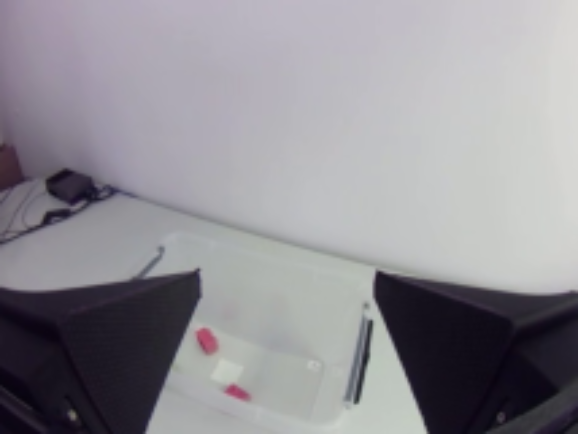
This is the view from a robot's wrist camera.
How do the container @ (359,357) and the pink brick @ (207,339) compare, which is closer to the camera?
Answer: the container
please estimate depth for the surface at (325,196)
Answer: 0.547 metres
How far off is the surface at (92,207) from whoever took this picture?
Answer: 0.741 metres
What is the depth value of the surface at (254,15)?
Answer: 0.393 metres
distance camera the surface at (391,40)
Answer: 0.350 metres
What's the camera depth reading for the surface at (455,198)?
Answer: 0.442 metres
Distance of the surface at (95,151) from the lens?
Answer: 0.766 metres
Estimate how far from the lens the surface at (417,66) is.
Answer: 0.357 metres
